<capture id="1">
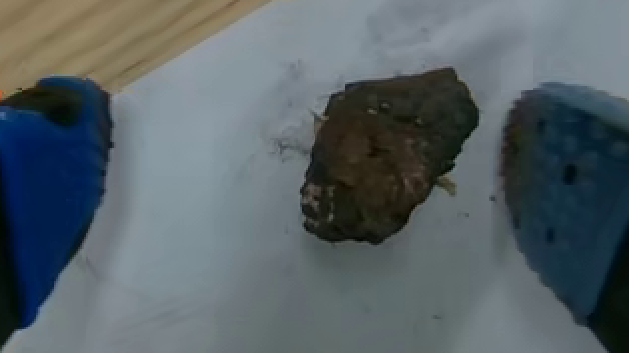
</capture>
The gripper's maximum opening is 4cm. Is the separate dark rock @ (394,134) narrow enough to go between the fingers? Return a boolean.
true
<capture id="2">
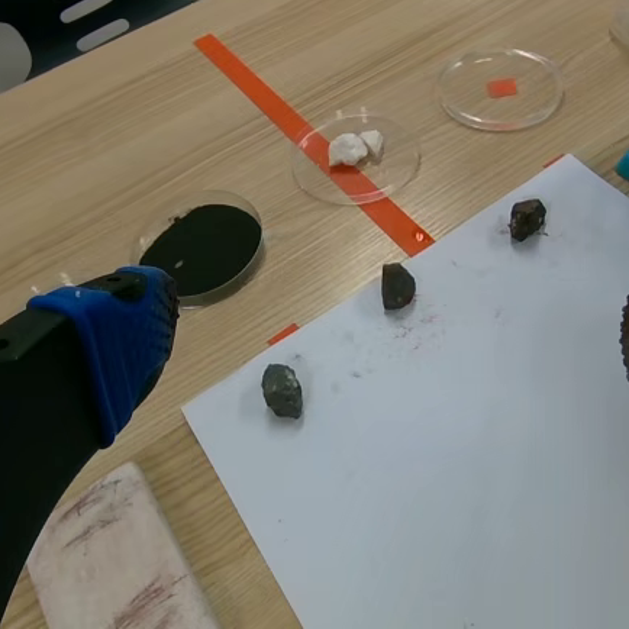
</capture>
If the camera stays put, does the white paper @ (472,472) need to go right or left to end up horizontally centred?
left
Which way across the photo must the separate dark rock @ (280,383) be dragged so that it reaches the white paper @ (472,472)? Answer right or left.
right
